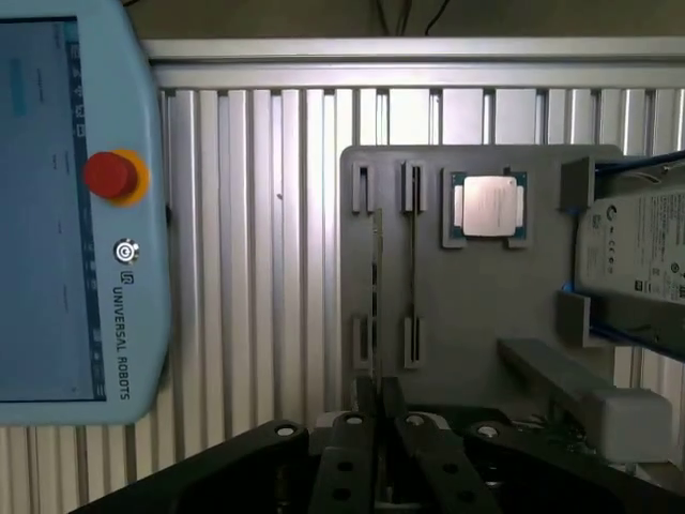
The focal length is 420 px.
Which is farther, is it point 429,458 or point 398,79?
point 398,79

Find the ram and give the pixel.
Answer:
[378, 280]

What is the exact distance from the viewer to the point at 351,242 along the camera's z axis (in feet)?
1.027

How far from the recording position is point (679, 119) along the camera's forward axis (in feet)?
1.021

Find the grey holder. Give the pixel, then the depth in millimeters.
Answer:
[471,311], 313 millimeters

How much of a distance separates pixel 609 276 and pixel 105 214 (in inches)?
13.02

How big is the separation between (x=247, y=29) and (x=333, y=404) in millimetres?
1113

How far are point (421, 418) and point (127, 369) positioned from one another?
9.74 inches

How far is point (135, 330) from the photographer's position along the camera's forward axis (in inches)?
11.26

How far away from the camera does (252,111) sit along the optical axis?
318mm

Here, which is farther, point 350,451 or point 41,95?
point 41,95

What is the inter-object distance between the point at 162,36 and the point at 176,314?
1.091 metres

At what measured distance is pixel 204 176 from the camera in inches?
12.59

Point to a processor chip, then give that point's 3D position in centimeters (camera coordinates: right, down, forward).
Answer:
(486, 205), at (10.1, -4.0, 29.5)

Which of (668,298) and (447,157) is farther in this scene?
(447,157)

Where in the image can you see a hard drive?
[641,251]

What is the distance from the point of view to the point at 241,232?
322 millimetres

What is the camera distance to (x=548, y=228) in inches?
12.12

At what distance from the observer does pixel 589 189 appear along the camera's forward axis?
269 mm

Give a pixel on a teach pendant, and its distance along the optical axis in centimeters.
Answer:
(65,213), 28.5 centimeters

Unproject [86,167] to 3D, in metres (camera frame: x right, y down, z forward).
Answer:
(-0.158, -0.059, 0.259)

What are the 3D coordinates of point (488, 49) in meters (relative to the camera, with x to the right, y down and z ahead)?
(0.108, -0.156, 0.308)
